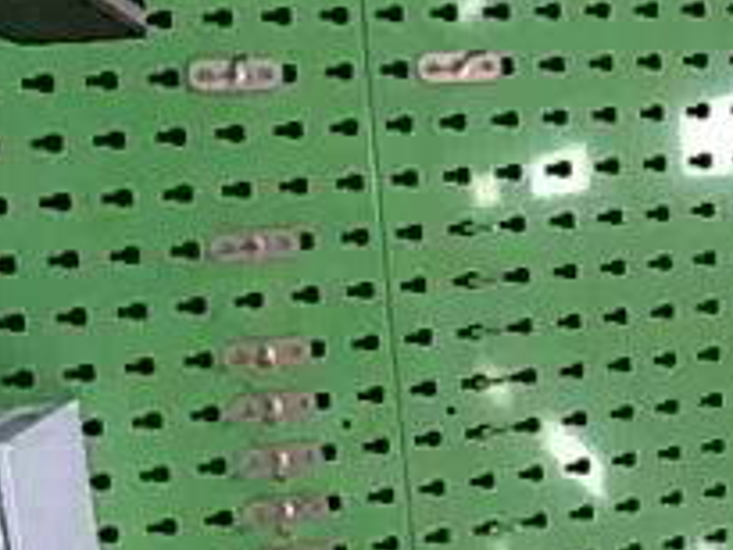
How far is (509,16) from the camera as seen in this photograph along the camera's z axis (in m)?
0.719

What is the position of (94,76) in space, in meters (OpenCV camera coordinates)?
(-0.224, -0.167, 0.712)

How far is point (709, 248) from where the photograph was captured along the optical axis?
0.735 m

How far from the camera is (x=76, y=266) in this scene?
0.725 meters

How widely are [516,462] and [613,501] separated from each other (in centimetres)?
11.2

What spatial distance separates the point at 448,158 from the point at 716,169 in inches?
10.72

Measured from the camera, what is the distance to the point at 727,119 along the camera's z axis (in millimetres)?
730

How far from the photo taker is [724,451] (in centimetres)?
74.8

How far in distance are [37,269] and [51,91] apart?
15.2 cm

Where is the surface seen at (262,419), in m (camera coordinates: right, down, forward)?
(-0.091, 0.133, 0.730)

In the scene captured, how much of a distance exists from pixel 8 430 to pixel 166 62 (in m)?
0.325

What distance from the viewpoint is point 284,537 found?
73.7 cm

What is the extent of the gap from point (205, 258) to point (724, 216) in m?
0.501

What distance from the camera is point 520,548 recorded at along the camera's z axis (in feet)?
2.451

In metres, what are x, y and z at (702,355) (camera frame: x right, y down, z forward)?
(0.351, 0.084, 0.758)

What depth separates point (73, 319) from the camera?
741 millimetres

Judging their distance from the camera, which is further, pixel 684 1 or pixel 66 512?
pixel 684 1

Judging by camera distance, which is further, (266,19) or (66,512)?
(266,19)

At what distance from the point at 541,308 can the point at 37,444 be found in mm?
438

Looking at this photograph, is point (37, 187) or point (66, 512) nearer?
point (66, 512)

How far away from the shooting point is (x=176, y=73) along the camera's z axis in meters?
0.728
